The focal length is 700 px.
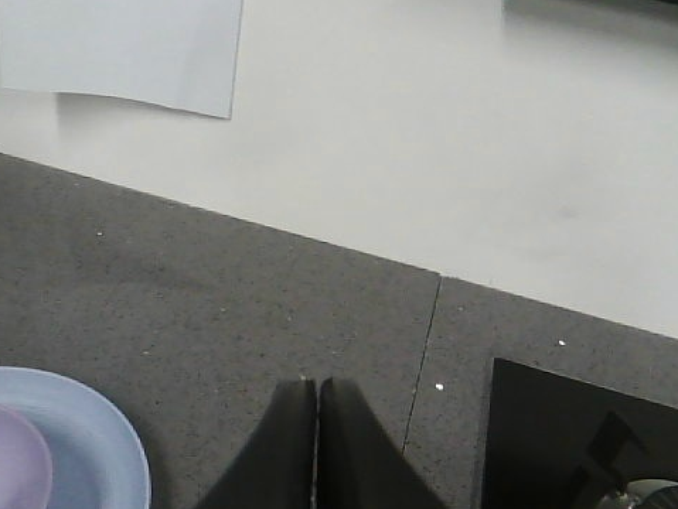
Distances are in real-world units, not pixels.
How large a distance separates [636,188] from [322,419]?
0.558 metres

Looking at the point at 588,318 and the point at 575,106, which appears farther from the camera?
the point at 588,318

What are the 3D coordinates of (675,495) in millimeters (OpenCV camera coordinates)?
(220, 158, 471)

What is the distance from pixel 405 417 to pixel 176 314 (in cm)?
21.1

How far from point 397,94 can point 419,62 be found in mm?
33

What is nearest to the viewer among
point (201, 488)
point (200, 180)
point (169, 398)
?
point (201, 488)

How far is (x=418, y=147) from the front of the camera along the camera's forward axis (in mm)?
626

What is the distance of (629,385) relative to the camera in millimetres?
604

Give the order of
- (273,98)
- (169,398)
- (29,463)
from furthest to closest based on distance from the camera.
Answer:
(273,98), (169,398), (29,463)

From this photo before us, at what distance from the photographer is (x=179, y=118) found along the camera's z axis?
0.673 metres

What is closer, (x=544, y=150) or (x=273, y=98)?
(x=544, y=150)

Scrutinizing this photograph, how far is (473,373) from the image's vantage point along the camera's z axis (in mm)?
590

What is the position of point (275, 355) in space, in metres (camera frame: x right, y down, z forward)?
(-0.052, 0.083, 0.575)

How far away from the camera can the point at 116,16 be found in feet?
1.978

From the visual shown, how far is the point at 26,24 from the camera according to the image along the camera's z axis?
1.970 ft

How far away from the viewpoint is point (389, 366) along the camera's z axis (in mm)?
583

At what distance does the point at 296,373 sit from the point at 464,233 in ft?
0.706

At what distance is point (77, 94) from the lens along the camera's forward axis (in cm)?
68.9

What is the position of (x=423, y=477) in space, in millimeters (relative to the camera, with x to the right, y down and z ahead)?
(60, 157, 500)

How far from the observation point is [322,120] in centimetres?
63.6

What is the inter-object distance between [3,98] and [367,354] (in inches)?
17.96

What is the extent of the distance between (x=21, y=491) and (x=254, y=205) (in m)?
0.363
